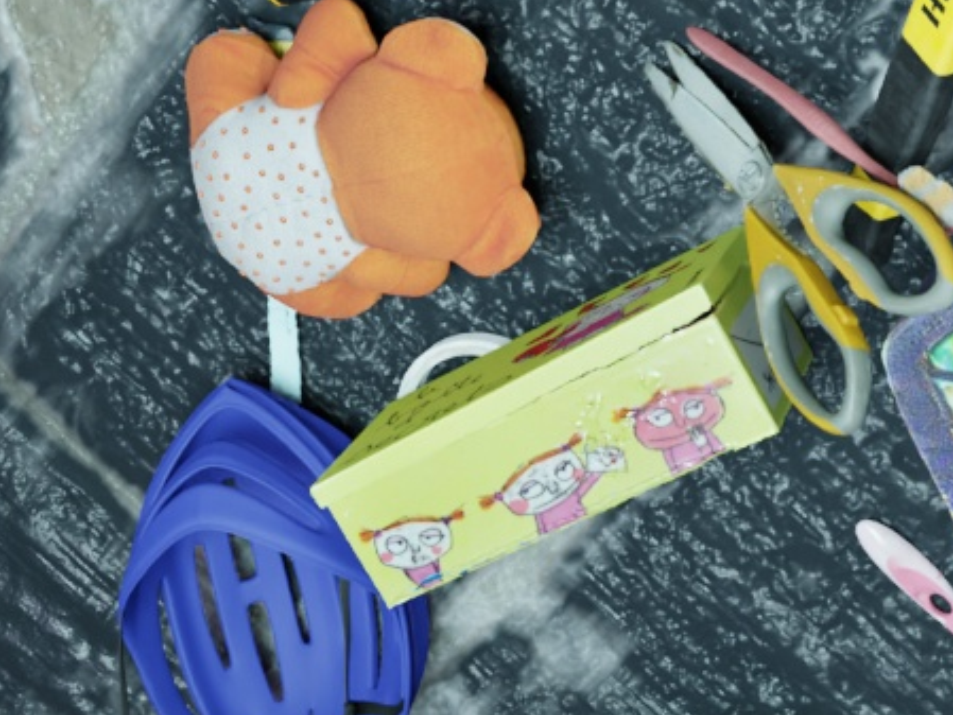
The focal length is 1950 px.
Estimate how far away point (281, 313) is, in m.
1.010
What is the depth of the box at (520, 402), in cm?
94.0
